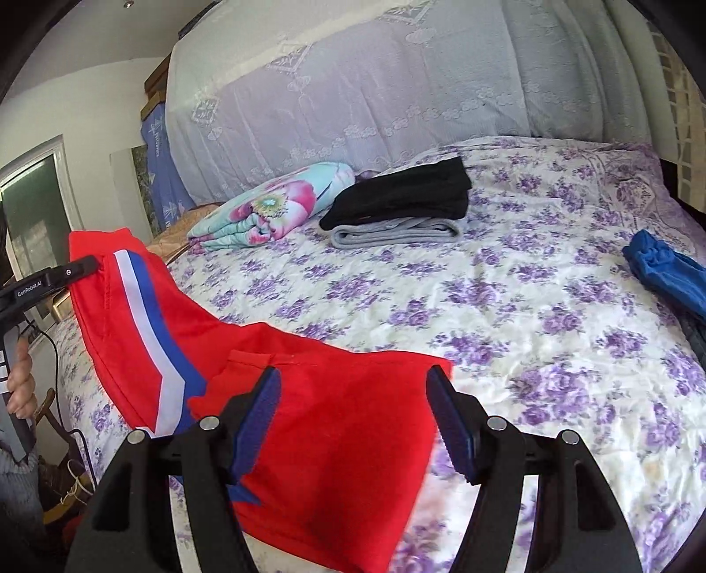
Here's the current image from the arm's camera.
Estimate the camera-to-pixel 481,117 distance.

about 55.1 centimeters

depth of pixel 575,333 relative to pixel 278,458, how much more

about 4.6 centimeters

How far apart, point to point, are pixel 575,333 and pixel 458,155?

about 59.9 centimeters

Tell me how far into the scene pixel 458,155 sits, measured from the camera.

about 61.3 centimeters

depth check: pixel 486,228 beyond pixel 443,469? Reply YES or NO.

YES

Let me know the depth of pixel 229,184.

about 104.1 centimeters

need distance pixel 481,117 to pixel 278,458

about 81.3 centimeters

